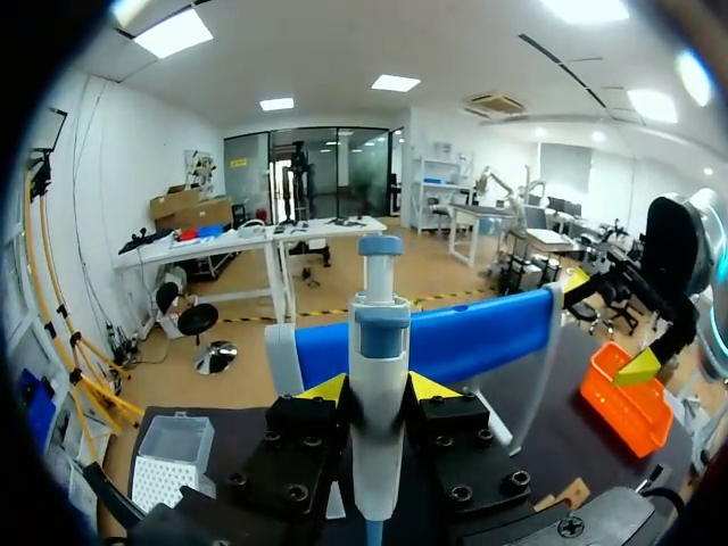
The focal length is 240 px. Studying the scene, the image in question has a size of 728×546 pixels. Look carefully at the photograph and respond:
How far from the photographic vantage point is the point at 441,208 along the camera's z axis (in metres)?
4.10

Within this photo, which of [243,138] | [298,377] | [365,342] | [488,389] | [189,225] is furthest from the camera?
[243,138]

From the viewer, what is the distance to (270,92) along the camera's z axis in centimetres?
266.7

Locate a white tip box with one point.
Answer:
(172, 456)

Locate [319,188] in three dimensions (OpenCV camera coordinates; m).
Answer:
(-1.327, -2.262, 5.275)

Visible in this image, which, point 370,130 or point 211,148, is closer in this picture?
point 211,148

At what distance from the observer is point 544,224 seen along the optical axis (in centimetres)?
187.6

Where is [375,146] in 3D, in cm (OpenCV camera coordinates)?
(1.2, -337.0, 521.6)

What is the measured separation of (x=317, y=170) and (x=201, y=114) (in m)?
3.04

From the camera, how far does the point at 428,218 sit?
4.45 m

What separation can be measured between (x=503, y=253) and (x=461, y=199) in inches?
86.79

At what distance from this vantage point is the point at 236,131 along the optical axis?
4102 millimetres

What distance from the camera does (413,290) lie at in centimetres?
243.8

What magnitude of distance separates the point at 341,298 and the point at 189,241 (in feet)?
4.77

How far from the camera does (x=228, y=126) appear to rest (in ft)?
12.95

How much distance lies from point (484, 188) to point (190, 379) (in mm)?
3385

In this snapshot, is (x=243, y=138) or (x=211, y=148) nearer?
(x=211, y=148)

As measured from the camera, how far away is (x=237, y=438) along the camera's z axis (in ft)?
0.97
